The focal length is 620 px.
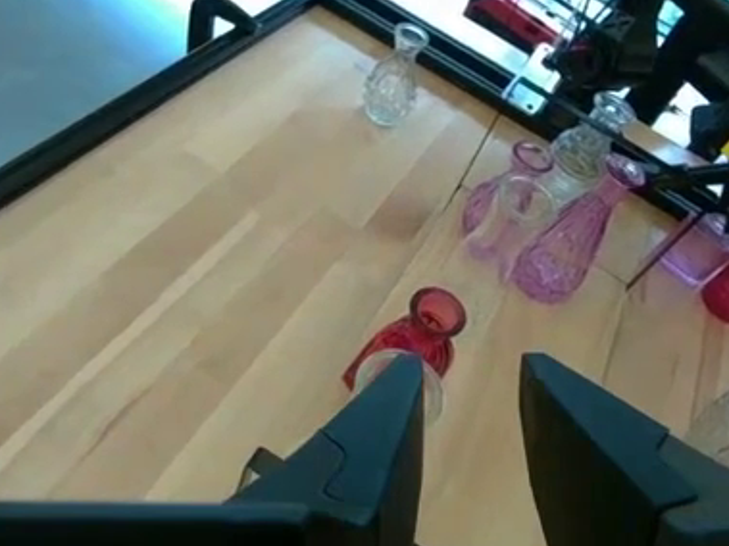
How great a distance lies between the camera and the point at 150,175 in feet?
1.93

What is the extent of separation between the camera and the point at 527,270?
59.4 centimetres

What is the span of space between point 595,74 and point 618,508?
0.75 metres

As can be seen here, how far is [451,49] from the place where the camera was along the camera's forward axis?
851 mm

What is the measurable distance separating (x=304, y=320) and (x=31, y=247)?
0.733 feet

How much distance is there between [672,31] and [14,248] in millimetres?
1009

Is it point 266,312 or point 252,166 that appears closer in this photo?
point 266,312

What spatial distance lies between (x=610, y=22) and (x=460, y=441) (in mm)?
514

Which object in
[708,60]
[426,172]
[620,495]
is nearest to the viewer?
[620,495]

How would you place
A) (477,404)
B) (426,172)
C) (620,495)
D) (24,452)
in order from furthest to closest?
(426,172)
(477,404)
(24,452)
(620,495)

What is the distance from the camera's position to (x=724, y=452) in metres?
0.49

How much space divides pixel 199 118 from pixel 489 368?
38.6 cm

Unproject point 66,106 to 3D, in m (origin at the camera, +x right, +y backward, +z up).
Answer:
(-0.816, -1.764, 0.458)

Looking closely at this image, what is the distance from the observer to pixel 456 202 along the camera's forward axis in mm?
684

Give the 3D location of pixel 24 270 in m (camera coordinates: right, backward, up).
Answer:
(-0.262, -0.500, 0.002)

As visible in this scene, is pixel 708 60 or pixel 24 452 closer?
pixel 24 452

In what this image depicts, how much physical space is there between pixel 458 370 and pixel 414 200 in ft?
0.69

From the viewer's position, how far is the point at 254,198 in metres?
0.61

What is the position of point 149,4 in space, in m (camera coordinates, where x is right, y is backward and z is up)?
(-0.721, -2.134, 0.903)

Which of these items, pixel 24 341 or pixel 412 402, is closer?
pixel 412 402

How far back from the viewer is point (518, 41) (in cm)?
207.3

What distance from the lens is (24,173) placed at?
535 mm

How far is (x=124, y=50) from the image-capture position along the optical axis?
77.30 inches
